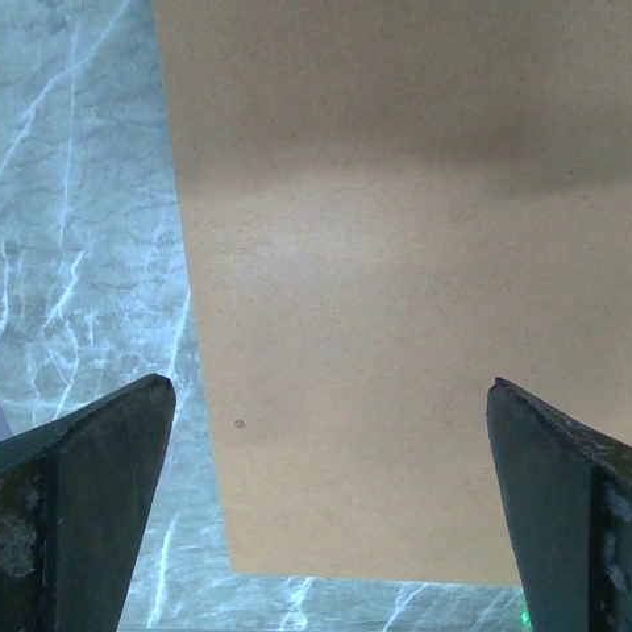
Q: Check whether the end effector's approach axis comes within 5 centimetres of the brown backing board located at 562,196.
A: nope
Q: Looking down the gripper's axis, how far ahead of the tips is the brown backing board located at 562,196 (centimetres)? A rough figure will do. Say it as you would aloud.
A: eight centimetres
